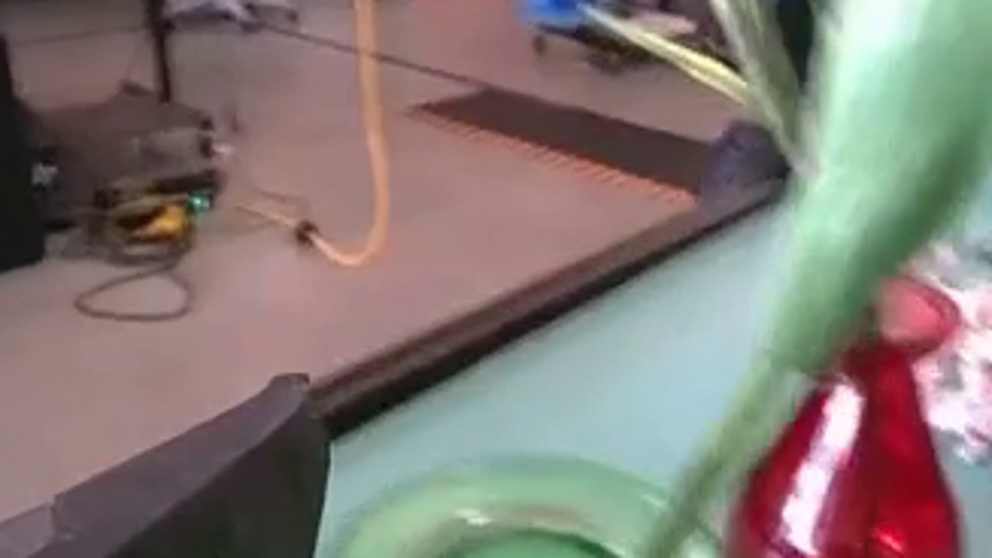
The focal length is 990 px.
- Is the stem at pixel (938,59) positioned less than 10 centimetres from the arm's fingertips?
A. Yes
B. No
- A.
